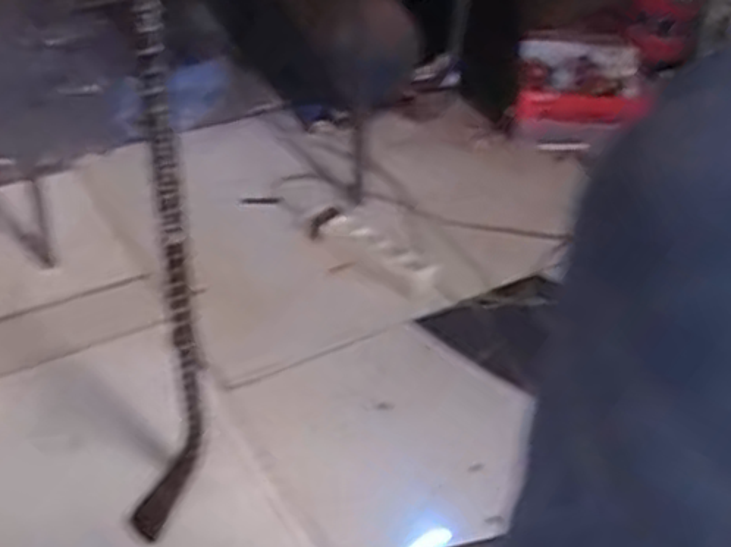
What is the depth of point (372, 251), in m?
1.433
